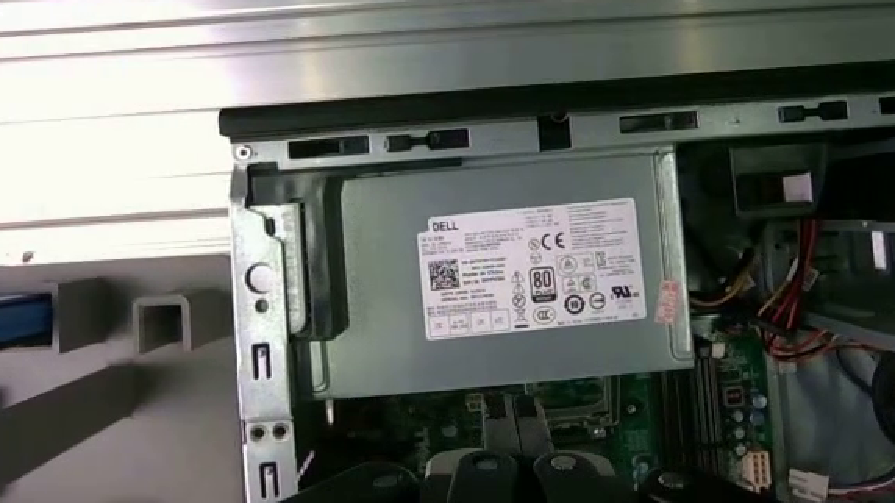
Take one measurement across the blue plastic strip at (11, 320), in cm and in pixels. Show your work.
Actual size ≈ 2.5 cm
Edges: (9, 297), (14, 346)
Size in the image = √((14 - 9)² + (346 - 297)²) = 49 px
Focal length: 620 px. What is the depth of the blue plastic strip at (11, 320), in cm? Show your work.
Depth = focal length × actual size / size in the image = 620 × 2.5 / 49 = 31.6 cm
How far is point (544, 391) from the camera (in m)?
0.343
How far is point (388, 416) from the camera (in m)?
0.348
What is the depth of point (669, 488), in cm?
10.2
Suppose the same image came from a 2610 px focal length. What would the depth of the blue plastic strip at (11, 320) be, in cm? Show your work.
Depth = focal length × actual size / size in the image = 2610 × 2.5 / 49 = 133.2 cm
